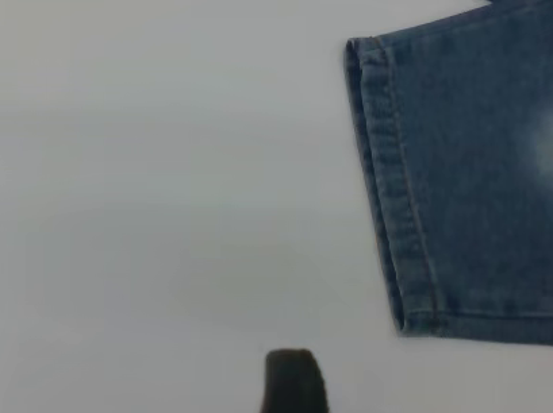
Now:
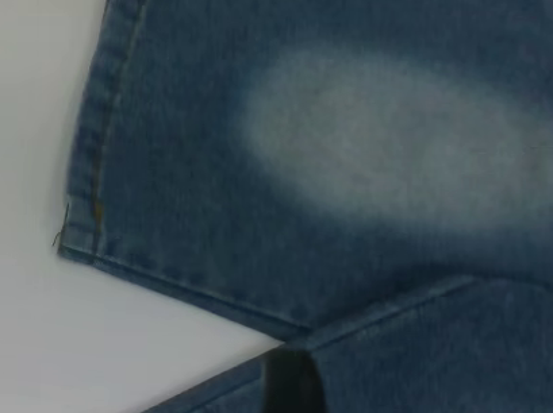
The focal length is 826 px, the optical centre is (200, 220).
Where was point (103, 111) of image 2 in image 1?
out of view
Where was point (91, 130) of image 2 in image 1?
out of view
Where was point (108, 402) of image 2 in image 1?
[374, 27]
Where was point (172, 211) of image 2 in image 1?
out of view
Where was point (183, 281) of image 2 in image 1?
out of view
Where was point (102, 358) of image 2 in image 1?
[369, 4]
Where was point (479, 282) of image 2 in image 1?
out of view
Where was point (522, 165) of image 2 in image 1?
out of view
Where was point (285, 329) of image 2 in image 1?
out of view
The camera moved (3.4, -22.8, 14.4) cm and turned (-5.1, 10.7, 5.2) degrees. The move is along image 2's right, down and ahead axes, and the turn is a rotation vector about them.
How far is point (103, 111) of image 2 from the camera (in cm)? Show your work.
Match in image 1: out of view, so can't triangulate
Depth ≈ 37.7 cm
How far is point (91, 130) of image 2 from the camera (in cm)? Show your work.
Match in image 1: out of view, so can't triangulate
Depth ≈ 37.1 cm
